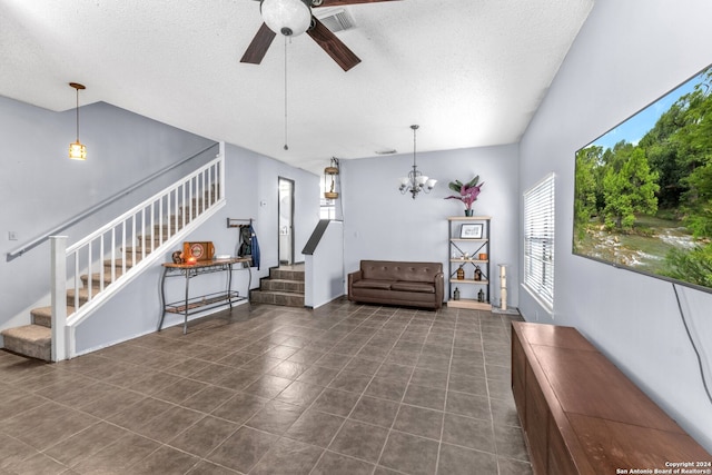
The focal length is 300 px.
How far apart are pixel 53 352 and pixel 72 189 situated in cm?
227

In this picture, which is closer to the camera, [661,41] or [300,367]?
[661,41]

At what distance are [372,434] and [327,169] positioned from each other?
17.5ft

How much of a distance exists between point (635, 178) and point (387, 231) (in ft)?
16.7

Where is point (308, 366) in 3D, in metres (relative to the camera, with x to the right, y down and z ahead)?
(-0.50, 1.38, 3.16)

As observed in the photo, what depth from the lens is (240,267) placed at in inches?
231

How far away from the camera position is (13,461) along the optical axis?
6.08 ft

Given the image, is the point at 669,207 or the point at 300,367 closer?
the point at 669,207

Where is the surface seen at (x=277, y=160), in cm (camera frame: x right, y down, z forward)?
(-186, -182, 702)

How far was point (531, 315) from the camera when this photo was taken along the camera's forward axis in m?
4.34

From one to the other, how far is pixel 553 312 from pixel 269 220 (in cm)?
560

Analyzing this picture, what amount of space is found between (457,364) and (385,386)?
95 cm

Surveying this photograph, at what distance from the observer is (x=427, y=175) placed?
6207 mm

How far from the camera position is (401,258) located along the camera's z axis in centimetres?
635

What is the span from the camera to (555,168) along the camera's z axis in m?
2.98

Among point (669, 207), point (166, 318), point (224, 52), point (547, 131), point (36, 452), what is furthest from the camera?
point (166, 318)

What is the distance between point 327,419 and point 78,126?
16.5ft

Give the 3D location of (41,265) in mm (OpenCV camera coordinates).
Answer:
(-4115, 364, 3877)

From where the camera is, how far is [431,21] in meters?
2.35

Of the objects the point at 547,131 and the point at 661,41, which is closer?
the point at 661,41

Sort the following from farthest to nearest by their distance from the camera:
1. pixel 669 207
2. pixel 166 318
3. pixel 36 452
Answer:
pixel 166 318, pixel 36 452, pixel 669 207

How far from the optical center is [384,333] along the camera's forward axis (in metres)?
4.21

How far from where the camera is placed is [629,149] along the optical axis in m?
1.47
